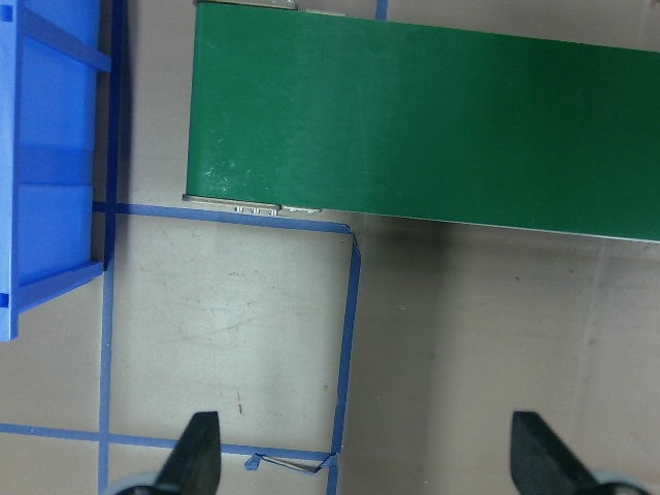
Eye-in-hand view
quick q: pixel 30,358 farther from cam than pixel 473,41?
yes
quick q: pixel 10,323 farther from cam than pixel 525,334?
no
How far is it from pixel 525,334 over to pixel 454,209?
0.175 m
